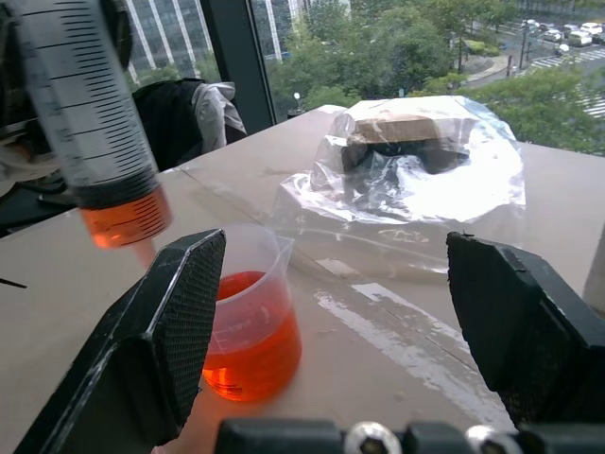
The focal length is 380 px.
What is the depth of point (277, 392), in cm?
26.9
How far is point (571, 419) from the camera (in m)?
0.06
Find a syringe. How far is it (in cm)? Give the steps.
Position in the image: (77, 85)
Endpoints: (47, 139), (135, 108)
Apparent span = sqrt((135 - 47)**2 + (139 - 108)**2) = 93 px
Physical span ~ 4.7 cm
Depth = focal length * physical span / apparent span = 380 * 4.7 / 93 = 19.2 cm
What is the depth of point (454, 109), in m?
0.45
